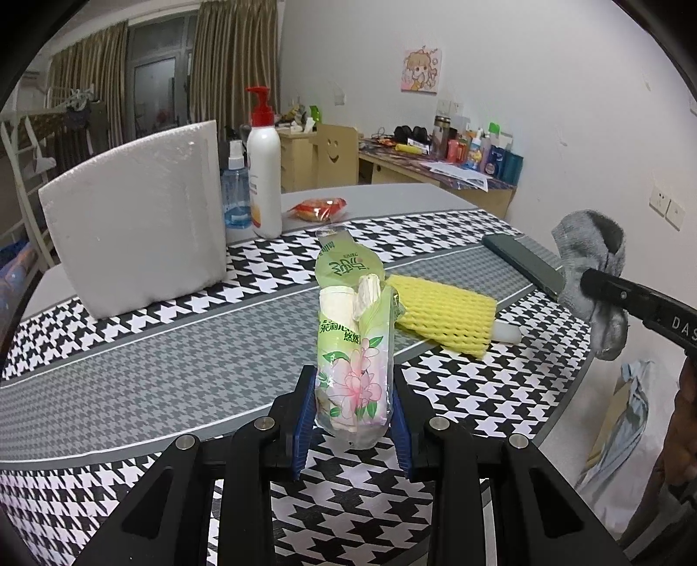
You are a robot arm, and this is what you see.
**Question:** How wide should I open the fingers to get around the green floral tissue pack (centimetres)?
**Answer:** 3.3 cm

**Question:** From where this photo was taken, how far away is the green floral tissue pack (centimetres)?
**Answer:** 11.9 cm

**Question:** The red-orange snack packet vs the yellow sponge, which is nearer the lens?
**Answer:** The yellow sponge

